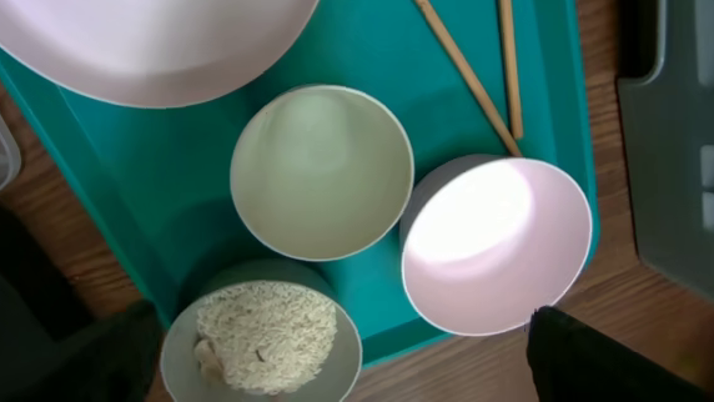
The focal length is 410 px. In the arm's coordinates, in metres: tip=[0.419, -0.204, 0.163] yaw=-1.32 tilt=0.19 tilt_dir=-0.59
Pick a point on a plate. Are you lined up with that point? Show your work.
Plate: pixel (146, 15)
Going straight down, the gripper lands at: (308, 148)
Offset right in the picture ≈ -0.082 m
Offset up in the picture ≈ 0.075 m
Picture right, in the arm's axes = (cos(yaw), sin(yaw)) = (cos(-1.32), sin(-1.32)) = (0.248, -0.969)
Picture up, in the arm's axes = (-sin(yaw), cos(yaw)) = (0.969, 0.248)
Move = offset right * picture right + offset up * picture up = -0.082 * (0.248, -0.969) + 0.075 * (0.969, 0.248) = (0.052, 0.098) m
Goal = tip + move = (0.419, -0.204) + (0.052, 0.098) = (0.471, -0.106) m
Distance to move = sqrt(0.052^2 + 0.098^2) = 0.111 m
Lined up (within 0.02 m)? 0.111 >= 0.02, so no
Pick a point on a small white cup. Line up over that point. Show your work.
Small white cup: pixel (320, 171)
Going straight down, the gripper lands at: (308, 148)
Offset right in the picture ≈ 0.007 m
Offset up in the picture ≈ -0.014 m
Picture right, in the arm's axes = (cos(yaw), sin(yaw)) = (cos(-1.32), sin(-1.32)) = (0.248, -0.969)
Picture up, in the arm's axes = (-sin(yaw), cos(yaw)) = (0.969, 0.248)
Move = offset right * picture right + offset up * picture up = 0.007 * (0.248, -0.969) + (-0.014) * (0.969, 0.248) = (-0.012, -0.010) m
Goal = tip + move = (0.419, -0.204) + (-0.012, -0.010) = (0.407, -0.214) m
Distance to move = sqrt((-0.012)^2 + (-0.010)^2) = 0.016 m
Lined up to begin with (within 0.02 m)? 0.016 < 0.02, so yes
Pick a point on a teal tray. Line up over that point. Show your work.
Teal tray: pixel (358, 54)
Going straight down, the gripper lands at: (308, 148)
Offset right in the picture ≈ 0.030 m
Offset up in the picture ≈ 0.054 m
Picture right, in the arm's axes = (cos(yaw), sin(yaw)) = (cos(-1.32), sin(-1.32)) = (0.248, -0.969)
Picture up, in the arm's axes = (-sin(yaw), cos(yaw)) = (0.969, 0.248)
Move = offset right * picture right + offset up * picture up = 0.030 * (0.248, -0.969) + 0.054 * (0.969, 0.248) = (0.060, -0.016) m
Goal = tip + move = (0.419, -0.204) + (0.060, -0.016) = (0.479, -0.220) m
Distance to move = sqrt(0.060^2 + (-0.016)^2) = 0.062 m
Lined up to begin with (within 0.02 m)? 0.062 >= 0.02, so no
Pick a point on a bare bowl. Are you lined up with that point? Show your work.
Bare bowl: pixel (494, 246)
Going straight down, the gripper lands at: (308, 148)
Offset right in the picture ≈ 0.132 m
Offset up in the picture ≈ -0.077 m
Picture right, in the arm's axes = (cos(yaw), sin(yaw)) = (cos(-1.32), sin(-1.32)) = (0.248, -0.969)
Picture up, in the arm's axes = (-sin(yaw), cos(yaw)) = (0.969, 0.248)
Move = offset right * picture right + offset up * picture up = 0.132 * (0.248, -0.969) + (-0.077) * (0.969, 0.248) = (-0.042, -0.147) m
Goal = tip + move = (0.419, -0.204) + (-0.042, -0.147) = (0.377, -0.351) m
Distance to move = sqrt((-0.042)^2 + (-0.147)^2) = 0.153 m
Lined up (within 0.02 m)? 0.153 >= 0.02, so no
